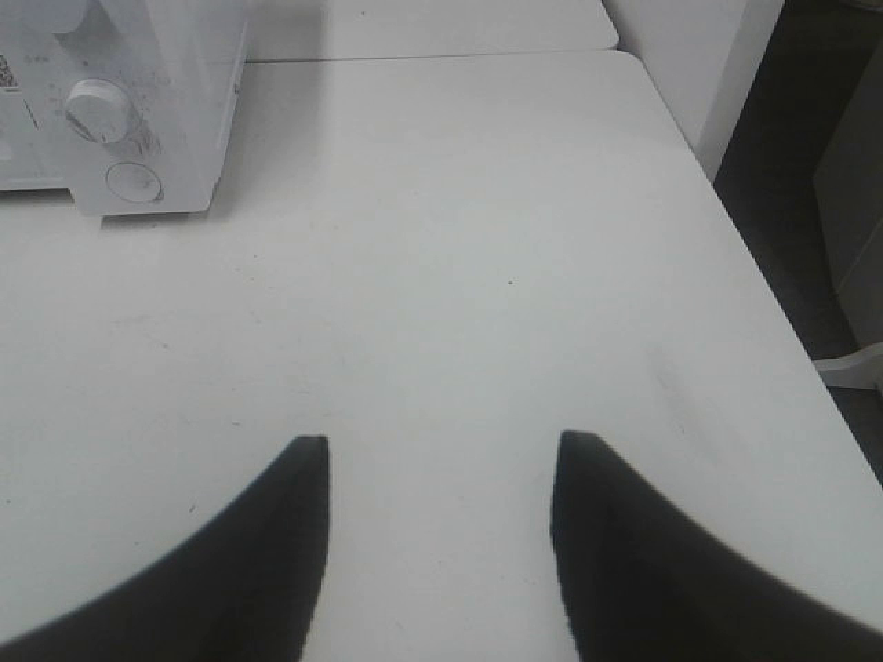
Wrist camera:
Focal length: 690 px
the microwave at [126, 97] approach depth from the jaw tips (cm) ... 35.7
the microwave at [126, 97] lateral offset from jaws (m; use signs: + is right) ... -0.190
